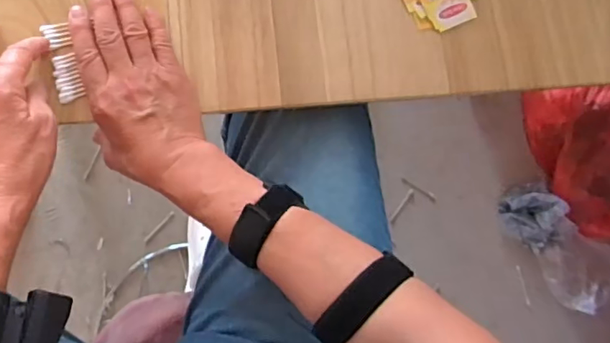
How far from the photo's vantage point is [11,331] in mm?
315

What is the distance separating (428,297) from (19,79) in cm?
30.8

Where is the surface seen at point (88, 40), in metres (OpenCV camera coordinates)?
(-0.178, -0.108, 0.397)

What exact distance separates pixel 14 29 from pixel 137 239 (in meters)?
0.557

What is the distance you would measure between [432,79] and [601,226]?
2.411 ft

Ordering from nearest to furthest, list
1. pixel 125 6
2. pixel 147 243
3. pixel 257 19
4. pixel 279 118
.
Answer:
pixel 125 6 < pixel 257 19 < pixel 279 118 < pixel 147 243

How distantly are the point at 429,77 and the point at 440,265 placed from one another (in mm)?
648

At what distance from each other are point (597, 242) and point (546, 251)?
90 mm

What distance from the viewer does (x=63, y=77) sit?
40.3 cm

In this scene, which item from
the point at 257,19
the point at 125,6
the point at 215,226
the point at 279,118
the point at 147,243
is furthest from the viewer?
the point at 147,243

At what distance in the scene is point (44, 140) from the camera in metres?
0.343

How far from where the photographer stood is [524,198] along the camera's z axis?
1058 mm

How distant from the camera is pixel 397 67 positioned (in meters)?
0.486

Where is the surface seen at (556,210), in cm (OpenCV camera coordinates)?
(43.8, 6.5, 105.7)

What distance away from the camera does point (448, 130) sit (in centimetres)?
105.1

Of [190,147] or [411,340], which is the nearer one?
[411,340]

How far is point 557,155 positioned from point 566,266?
0.204 m

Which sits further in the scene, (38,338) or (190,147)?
(190,147)

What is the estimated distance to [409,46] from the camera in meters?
0.488

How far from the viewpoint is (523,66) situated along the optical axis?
1.705 feet

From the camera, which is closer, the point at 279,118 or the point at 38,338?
the point at 38,338

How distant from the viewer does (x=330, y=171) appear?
48.2 centimetres

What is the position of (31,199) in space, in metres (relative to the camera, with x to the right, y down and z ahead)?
(-0.189, 0.020, 0.332)
